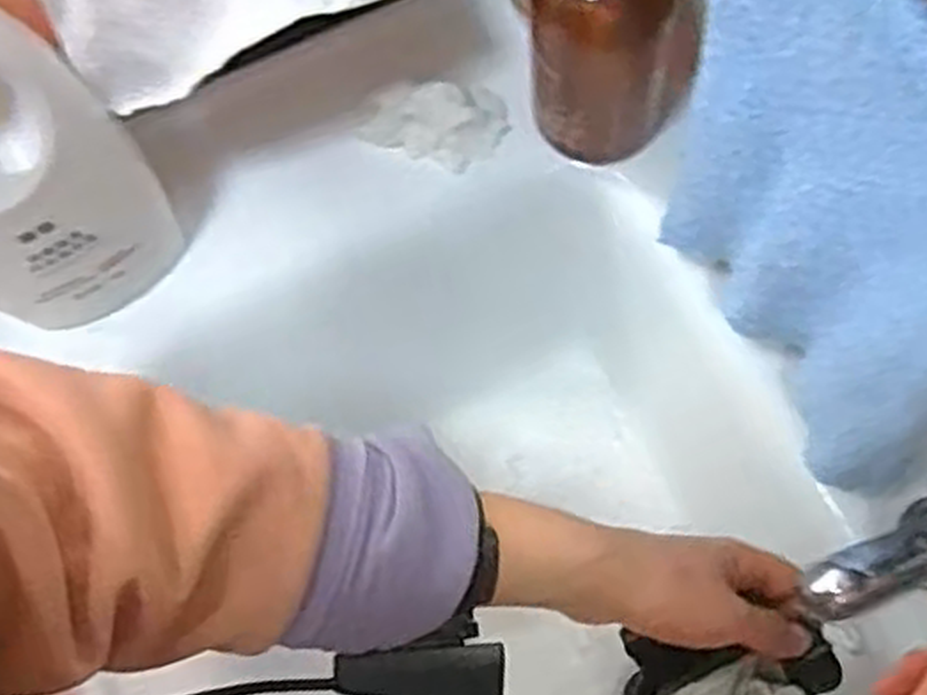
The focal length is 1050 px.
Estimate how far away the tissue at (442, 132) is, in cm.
62.1
